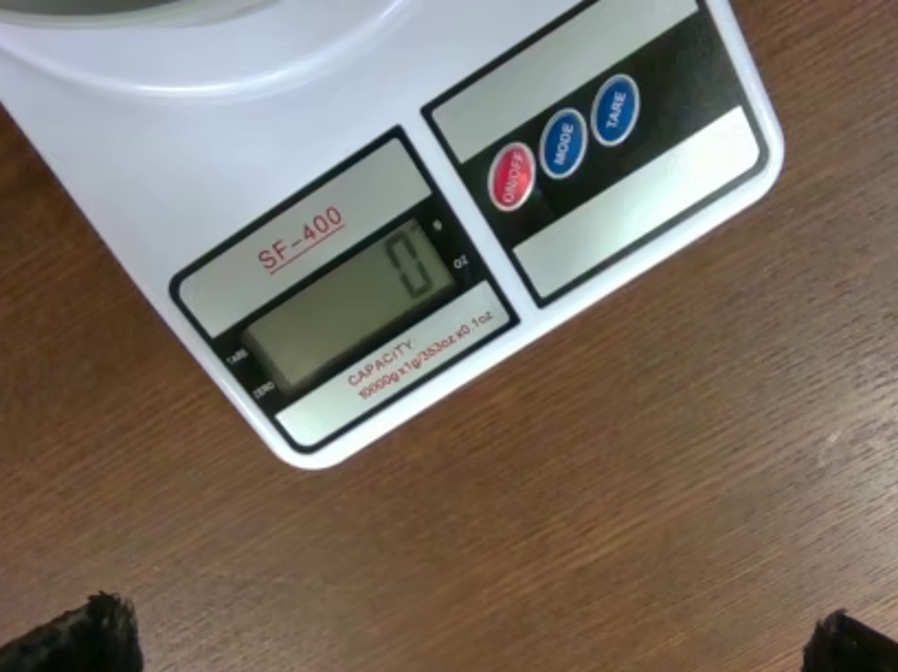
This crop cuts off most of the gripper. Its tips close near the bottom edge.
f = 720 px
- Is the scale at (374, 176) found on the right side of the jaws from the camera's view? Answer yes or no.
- No.
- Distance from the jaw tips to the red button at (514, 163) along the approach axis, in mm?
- 107mm.
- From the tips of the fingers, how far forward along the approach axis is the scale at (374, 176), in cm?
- 10.3cm.
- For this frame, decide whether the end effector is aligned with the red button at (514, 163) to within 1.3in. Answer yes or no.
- No.
